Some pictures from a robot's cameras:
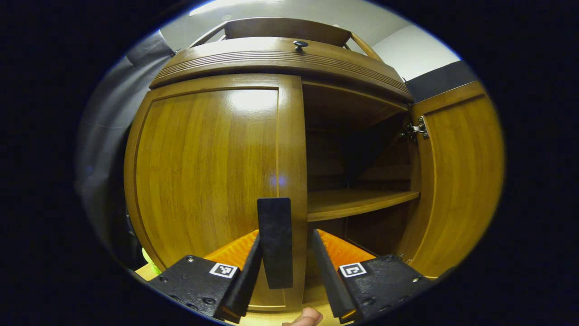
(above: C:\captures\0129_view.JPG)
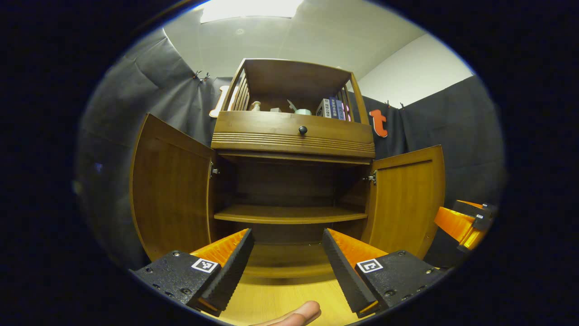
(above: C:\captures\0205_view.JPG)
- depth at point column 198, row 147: 31 cm
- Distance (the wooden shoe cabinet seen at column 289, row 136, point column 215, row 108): 71 cm
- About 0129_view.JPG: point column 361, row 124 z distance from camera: 38 cm
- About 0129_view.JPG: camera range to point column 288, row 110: 16 cm
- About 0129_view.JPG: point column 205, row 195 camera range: 14 cm
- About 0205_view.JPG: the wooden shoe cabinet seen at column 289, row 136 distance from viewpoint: 43 cm
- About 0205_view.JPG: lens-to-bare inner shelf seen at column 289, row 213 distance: 52 cm
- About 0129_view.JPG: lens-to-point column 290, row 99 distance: 17 cm
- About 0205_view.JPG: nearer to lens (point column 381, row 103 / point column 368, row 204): point column 368, row 204
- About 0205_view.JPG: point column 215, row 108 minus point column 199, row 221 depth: 50 cm
